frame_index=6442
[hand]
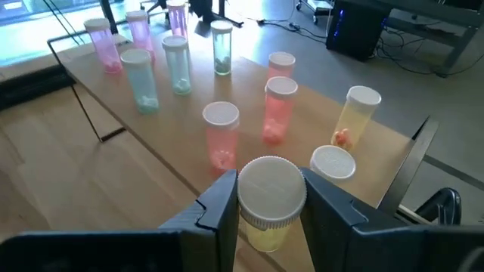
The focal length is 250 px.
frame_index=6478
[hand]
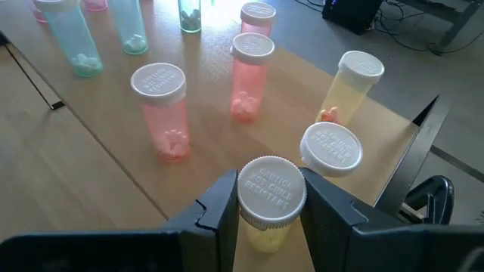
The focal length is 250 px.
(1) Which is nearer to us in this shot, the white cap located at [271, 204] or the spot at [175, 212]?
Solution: white cap located at [271, 204]
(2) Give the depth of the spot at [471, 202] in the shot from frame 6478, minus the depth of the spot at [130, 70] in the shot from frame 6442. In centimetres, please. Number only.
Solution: 113.0
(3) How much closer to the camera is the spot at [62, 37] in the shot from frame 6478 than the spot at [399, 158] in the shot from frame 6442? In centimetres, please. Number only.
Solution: 6.0
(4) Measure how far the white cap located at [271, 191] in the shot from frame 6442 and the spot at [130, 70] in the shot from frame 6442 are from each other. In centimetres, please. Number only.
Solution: 19.8
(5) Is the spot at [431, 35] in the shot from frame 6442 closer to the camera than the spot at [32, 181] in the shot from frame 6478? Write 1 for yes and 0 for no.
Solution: 0
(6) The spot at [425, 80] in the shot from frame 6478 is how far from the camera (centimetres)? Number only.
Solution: 205.6
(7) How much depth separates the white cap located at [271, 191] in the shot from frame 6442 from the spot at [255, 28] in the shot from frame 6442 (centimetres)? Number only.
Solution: 283.8
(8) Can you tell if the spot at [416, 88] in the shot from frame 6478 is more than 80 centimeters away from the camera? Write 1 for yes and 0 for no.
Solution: 1
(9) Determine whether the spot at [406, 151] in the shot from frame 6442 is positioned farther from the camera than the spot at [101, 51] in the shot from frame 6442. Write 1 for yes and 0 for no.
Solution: 0
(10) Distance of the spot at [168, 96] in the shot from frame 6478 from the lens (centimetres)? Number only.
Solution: 11.8
